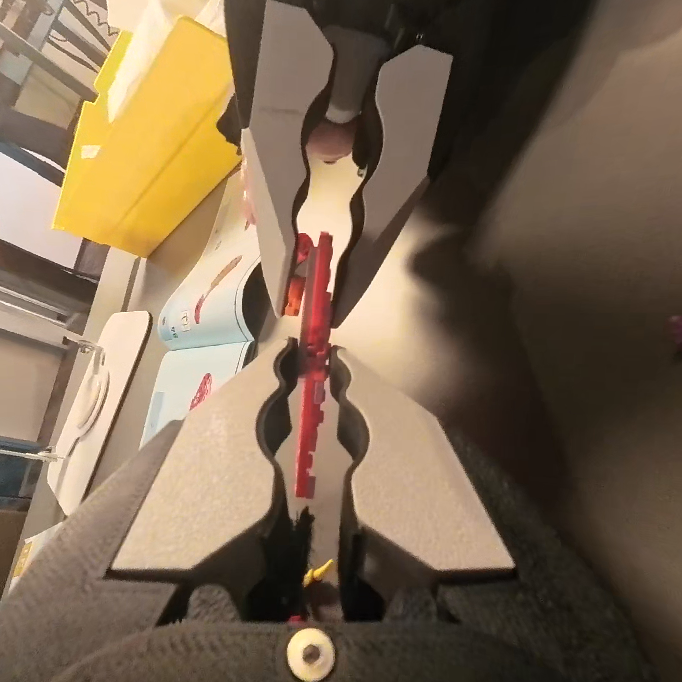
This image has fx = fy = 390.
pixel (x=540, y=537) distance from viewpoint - 68 millimeters.
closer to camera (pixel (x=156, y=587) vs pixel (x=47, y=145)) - Pixel (x=156, y=587).
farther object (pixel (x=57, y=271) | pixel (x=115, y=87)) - Pixel (x=57, y=271).
